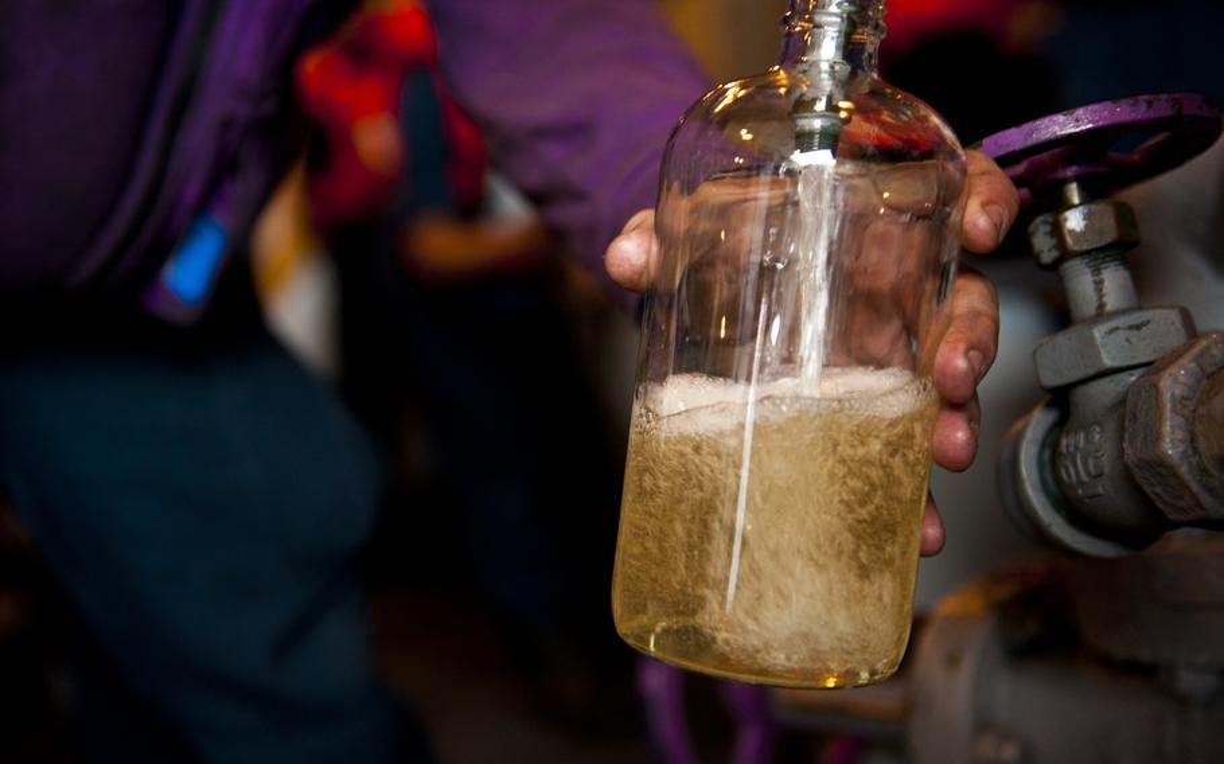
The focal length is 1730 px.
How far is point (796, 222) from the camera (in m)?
0.504
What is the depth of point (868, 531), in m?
0.467
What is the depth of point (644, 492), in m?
0.490
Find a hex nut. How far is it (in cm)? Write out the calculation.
Pixel: (1110, 345)
Edges: (1037, 366), (1193, 320)
Apparent size = sqrt((1193 - 1037)^2 + (366 - 320)^2) = 163 px
Real size ≈ 4.6 cm
Depth = focal length * real size / apparent size = 1730 * 4.6 / 163 = 48.8 cm
